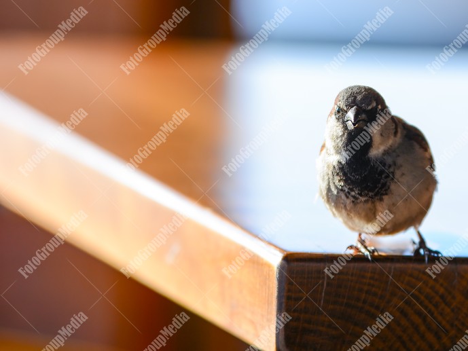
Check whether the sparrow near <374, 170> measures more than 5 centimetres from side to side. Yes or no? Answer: Yes.
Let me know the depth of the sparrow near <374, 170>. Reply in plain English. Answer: In this image, the depth of the sparrow near <374, 170> is roughly 20.6 inches.
